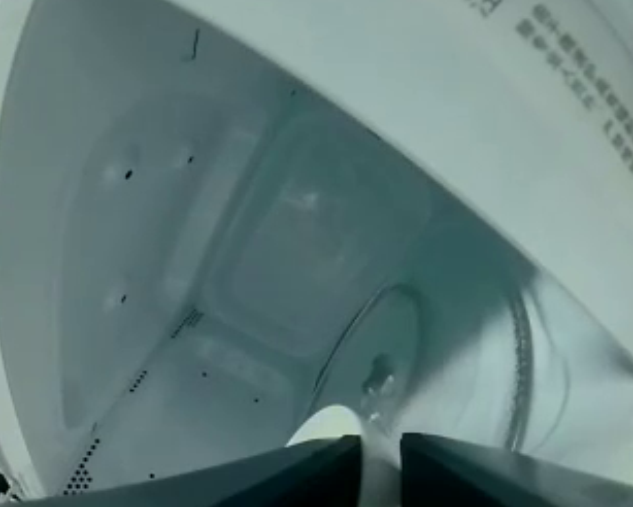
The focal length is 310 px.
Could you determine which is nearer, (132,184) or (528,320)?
(528,320)

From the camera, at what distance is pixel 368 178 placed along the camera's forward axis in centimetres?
28.4

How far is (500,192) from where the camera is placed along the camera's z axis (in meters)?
0.044

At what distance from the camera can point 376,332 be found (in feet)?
0.856

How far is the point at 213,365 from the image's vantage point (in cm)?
34.1

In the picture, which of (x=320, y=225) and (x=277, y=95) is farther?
(x=320, y=225)

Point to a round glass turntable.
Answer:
[409, 339]

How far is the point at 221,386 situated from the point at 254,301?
0.103 meters

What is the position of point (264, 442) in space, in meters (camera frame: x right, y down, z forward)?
(-0.059, 0.190, 0.286)

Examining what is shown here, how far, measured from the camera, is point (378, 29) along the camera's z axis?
0.125ft

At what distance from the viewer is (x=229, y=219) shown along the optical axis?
314 millimetres

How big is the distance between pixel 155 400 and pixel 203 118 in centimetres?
24.4

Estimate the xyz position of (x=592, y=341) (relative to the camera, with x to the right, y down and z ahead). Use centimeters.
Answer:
(9.2, 2.8, 7.5)

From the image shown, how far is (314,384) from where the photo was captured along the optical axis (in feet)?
1.112

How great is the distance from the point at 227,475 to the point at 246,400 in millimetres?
289

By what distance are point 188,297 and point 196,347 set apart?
57 millimetres

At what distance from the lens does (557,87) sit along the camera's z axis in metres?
0.036

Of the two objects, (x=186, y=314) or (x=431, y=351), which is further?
(x=186, y=314)
